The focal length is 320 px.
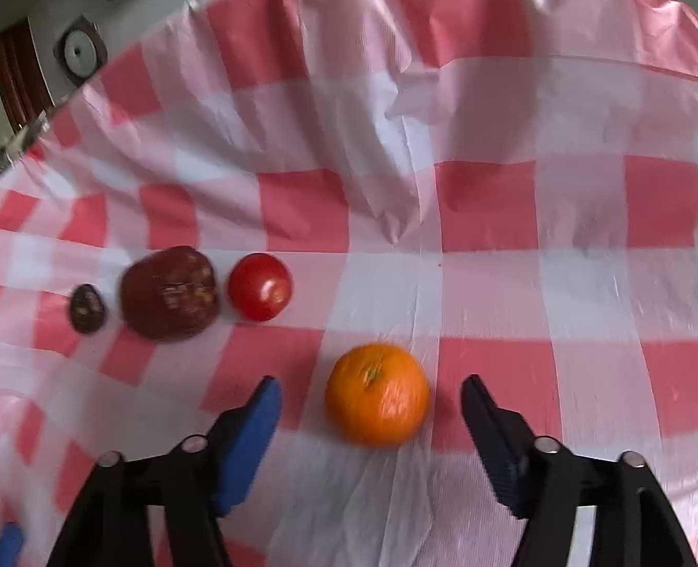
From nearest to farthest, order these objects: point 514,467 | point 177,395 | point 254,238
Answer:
point 514,467 → point 177,395 → point 254,238

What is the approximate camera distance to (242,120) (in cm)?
15.4

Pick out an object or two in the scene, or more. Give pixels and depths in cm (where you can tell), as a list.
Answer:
- orange (378, 395): 10.1 cm
- large dark red fruit (169, 293): 15.5 cm
- small dark fruit (87, 308)
- red tomato (260, 286): 15.7 cm

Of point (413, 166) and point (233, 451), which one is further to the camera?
point (413, 166)

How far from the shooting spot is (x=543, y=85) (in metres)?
0.101

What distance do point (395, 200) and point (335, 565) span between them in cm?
17.7

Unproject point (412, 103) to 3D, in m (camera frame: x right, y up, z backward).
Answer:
(0.027, 0.083, -0.128)

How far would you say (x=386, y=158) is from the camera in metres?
0.148

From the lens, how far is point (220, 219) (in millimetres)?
208

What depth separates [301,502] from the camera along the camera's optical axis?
0.104 meters

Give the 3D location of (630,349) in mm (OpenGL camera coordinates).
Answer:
(142, -31, -112)

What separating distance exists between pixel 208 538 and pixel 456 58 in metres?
0.177

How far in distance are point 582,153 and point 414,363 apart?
0.134 metres

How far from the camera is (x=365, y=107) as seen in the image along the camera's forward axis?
0.424 feet

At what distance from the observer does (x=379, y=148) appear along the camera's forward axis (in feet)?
0.475

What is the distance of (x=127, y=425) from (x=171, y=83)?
7.84 inches

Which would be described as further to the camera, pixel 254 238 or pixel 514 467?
pixel 254 238

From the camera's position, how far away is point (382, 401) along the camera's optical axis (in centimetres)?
10.0
